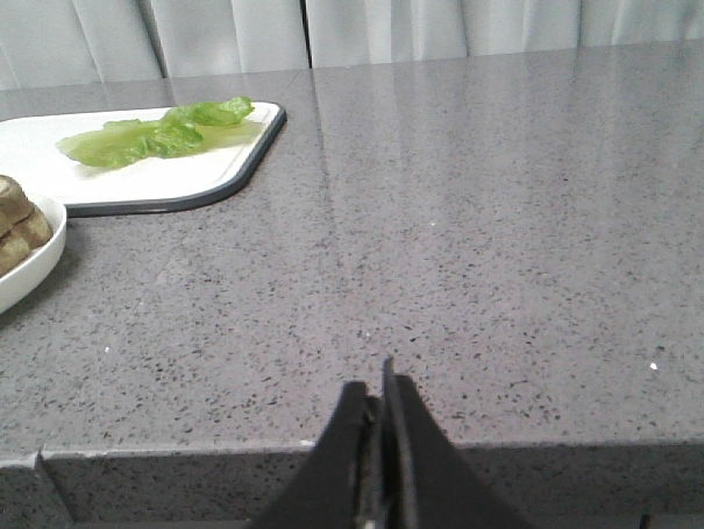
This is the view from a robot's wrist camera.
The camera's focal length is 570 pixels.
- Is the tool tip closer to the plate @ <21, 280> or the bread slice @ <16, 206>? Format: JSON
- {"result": "plate"}
